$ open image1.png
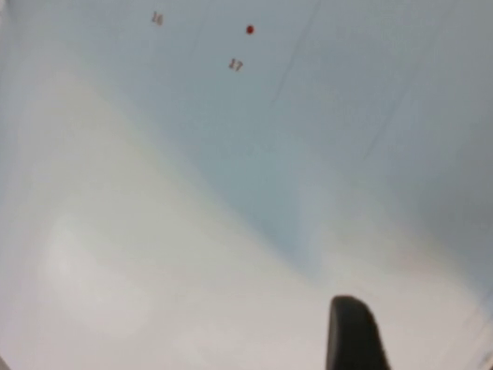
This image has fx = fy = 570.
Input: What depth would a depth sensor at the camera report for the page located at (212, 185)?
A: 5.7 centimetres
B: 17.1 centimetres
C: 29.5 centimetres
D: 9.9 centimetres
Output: B
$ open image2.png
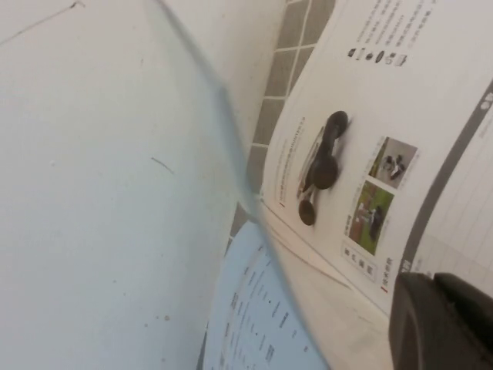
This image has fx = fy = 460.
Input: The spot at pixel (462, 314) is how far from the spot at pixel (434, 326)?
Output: 0.9 centimetres
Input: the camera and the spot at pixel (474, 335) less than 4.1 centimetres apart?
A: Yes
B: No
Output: B
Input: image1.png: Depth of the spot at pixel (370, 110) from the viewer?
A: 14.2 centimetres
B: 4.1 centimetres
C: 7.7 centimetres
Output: A
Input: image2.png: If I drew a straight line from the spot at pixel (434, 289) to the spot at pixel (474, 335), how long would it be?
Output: 1.7 centimetres
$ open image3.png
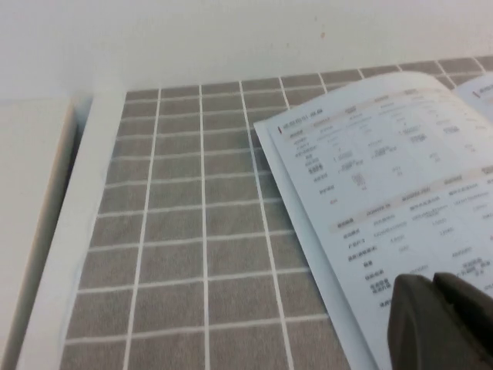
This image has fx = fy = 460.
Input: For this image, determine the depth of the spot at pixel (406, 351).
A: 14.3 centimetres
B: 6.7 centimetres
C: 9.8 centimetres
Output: C
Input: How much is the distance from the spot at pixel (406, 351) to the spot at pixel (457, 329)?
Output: 1.8 centimetres
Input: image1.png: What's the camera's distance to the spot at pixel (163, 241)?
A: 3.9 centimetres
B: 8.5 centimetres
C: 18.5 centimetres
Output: C
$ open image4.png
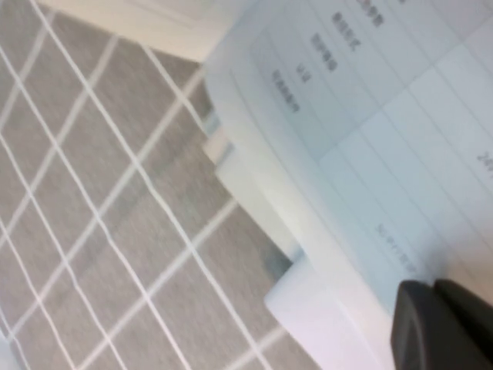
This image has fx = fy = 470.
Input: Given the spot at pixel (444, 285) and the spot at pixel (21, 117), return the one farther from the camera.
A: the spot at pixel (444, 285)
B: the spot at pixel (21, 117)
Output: B
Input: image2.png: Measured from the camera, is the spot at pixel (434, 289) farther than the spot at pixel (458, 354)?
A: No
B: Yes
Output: B
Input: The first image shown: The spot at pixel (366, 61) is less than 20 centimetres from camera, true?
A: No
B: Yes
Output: B
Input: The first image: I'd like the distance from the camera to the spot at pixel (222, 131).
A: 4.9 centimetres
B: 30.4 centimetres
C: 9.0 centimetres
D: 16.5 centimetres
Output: D
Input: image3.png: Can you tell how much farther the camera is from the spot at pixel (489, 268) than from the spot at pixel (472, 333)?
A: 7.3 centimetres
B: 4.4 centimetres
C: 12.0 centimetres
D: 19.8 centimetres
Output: D
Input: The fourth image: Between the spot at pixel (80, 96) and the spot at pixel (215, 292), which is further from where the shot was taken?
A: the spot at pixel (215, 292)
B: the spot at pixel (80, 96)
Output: B
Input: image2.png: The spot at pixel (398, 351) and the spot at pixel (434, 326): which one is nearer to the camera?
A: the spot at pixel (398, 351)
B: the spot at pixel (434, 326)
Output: B
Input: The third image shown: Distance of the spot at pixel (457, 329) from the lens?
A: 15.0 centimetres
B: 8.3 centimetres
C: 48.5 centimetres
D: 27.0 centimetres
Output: B
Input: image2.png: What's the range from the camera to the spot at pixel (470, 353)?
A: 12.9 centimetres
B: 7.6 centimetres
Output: B
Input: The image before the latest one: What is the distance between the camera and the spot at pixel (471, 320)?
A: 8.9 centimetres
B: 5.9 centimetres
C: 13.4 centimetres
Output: A
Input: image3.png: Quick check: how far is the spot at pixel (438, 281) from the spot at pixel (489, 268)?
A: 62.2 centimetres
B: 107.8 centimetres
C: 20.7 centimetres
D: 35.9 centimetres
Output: C
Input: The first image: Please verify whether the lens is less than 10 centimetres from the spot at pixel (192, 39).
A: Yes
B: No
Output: B
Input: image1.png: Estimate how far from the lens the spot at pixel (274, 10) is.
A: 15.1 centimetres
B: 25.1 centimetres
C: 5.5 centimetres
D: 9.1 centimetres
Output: A
